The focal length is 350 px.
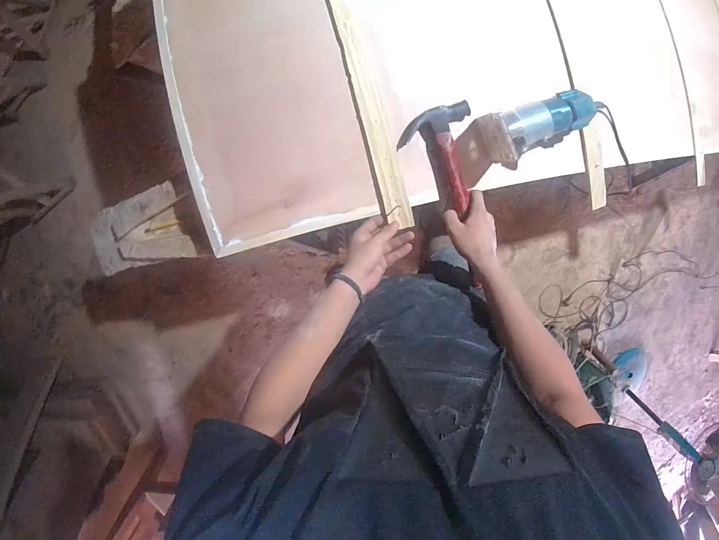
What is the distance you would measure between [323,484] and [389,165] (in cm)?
48.7

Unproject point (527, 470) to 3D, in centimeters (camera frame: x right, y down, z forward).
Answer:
(12.2, 14.7, 20.4)

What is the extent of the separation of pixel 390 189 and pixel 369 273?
0.149m

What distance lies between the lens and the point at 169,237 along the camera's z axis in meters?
0.677

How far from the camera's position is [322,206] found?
0.597 meters

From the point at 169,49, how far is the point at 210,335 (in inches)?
50.47

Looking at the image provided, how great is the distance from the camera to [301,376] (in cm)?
44.6

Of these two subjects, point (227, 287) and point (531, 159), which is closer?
point (531, 159)

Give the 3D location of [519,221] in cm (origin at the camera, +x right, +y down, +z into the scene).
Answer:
(63.0, -19.1, 127.5)

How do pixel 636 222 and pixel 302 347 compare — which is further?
pixel 636 222

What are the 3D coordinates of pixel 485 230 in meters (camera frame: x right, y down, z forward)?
(0.203, -0.064, 0.538)

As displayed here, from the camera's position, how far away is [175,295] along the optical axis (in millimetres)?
1438

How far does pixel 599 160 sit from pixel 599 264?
1.119m

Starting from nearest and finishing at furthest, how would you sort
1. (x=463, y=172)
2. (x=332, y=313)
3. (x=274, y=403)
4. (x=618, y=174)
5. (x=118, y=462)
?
1. (x=274, y=403)
2. (x=332, y=313)
3. (x=463, y=172)
4. (x=618, y=174)
5. (x=118, y=462)

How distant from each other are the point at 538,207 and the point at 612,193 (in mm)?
461

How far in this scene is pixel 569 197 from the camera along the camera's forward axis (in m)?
1.367

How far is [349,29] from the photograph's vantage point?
19.01 inches

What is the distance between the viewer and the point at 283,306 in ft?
4.993

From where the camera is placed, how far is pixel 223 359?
1.524 metres

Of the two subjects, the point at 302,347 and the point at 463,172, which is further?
the point at 463,172

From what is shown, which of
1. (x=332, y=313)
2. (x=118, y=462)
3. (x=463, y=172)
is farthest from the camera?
(x=118, y=462)

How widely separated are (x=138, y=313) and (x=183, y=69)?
1407 mm

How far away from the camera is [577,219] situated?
4.603 feet
